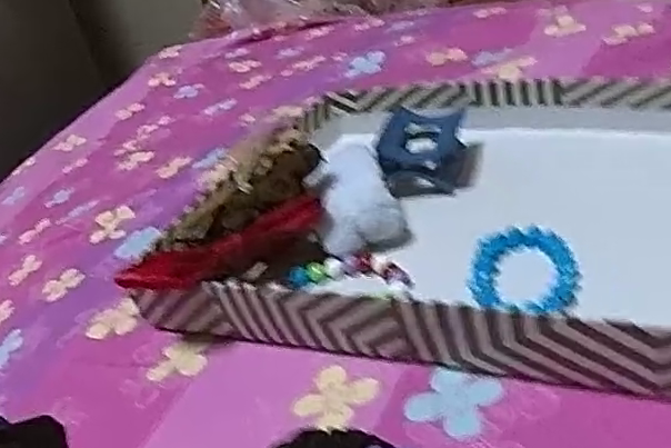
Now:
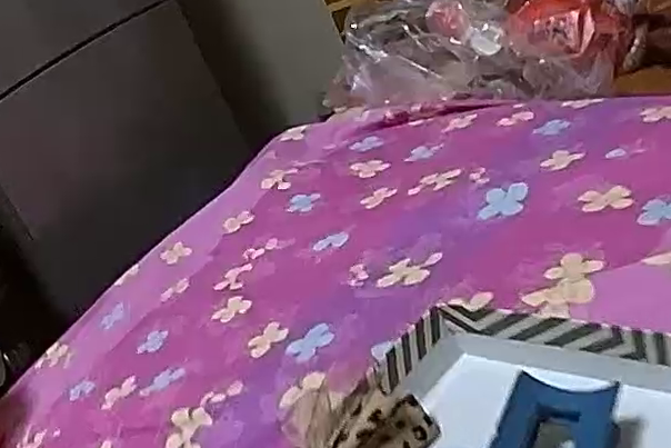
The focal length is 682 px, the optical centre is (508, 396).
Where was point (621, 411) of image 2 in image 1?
[465, 138]
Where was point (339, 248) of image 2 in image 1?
[227, 109]
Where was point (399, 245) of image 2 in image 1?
[279, 100]
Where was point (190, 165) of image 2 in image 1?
[55, 108]
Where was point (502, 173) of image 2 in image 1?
[362, 51]
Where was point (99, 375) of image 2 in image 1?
[10, 229]
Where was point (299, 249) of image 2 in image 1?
[190, 117]
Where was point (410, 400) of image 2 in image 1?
[312, 146]
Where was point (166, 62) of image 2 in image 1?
[39, 11]
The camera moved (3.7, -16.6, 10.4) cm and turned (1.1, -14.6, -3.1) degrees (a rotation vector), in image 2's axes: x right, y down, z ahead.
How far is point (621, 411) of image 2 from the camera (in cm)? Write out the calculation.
Match in image 1: (465, 138)
Lens distortion: too large to triangulate
Depth by eye ≈ 31.5 cm
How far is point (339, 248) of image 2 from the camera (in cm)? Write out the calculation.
Match in image 1: (227, 109)
Lens distortion: too large to triangulate
Depth by eye ≈ 56.6 cm
